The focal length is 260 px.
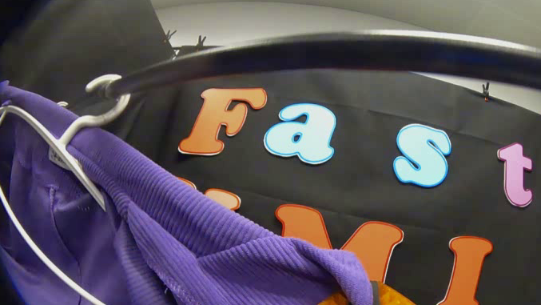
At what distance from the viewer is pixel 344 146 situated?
809mm

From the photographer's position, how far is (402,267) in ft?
1.897

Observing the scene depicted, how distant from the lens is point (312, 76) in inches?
40.50

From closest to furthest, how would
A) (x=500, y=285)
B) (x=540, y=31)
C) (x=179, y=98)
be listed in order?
1. (x=500, y=285)
2. (x=179, y=98)
3. (x=540, y=31)

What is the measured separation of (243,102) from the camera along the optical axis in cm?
100.5

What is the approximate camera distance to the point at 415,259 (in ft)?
1.897

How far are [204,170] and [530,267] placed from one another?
121.7 centimetres

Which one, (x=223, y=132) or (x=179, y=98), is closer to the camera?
(x=223, y=132)

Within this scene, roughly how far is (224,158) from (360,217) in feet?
1.642

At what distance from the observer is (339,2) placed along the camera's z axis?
225.0cm

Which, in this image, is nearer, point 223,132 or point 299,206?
point 299,206

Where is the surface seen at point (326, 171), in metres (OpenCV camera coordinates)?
(0.172, 0.067, 0.774)

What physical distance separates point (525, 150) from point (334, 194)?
82.7cm

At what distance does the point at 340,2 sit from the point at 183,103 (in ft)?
7.227

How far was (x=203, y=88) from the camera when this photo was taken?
110.7 cm

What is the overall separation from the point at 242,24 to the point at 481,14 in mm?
2405

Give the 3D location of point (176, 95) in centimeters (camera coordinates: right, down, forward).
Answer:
(-45.7, -29.4, 111.8)

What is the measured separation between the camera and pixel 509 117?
2.409ft

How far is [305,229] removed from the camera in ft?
2.277

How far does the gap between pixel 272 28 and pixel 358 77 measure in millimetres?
1464

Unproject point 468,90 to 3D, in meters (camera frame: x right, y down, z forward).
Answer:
(0.832, -0.340, 0.845)

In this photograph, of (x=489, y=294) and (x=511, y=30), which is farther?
(x=511, y=30)

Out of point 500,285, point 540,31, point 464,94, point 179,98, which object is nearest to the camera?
point 500,285
